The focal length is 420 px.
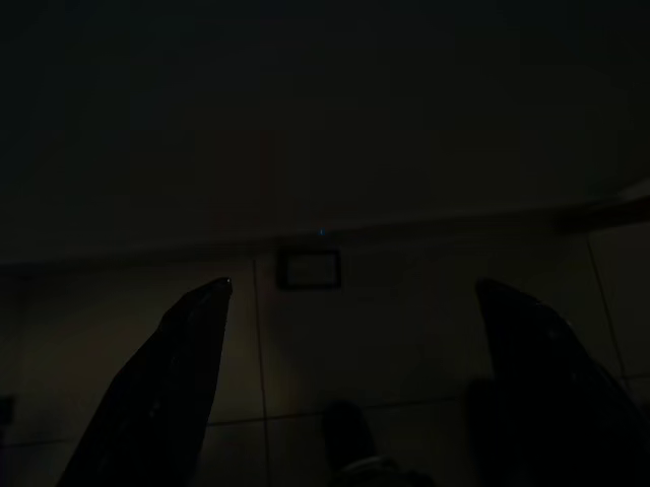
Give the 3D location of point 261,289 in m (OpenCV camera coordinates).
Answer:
(-0.106, 0.078, 0.671)

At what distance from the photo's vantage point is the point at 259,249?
26.26 inches

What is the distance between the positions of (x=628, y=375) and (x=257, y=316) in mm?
590

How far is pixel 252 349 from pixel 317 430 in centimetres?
15.6

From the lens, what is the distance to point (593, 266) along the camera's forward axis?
698 mm

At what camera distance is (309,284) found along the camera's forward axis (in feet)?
2.21

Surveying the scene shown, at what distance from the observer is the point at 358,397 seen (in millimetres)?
633

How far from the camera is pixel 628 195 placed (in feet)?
1.96

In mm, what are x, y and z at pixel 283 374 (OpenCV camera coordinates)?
(-66, 206, 639)

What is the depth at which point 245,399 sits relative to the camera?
62.8 cm

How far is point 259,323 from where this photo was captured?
2.158 ft

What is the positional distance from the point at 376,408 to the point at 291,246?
28.4cm

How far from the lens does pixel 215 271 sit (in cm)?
68.1

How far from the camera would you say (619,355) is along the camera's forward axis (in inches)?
25.80

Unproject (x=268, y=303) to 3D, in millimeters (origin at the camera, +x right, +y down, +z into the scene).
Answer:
(-93, 100, 665)
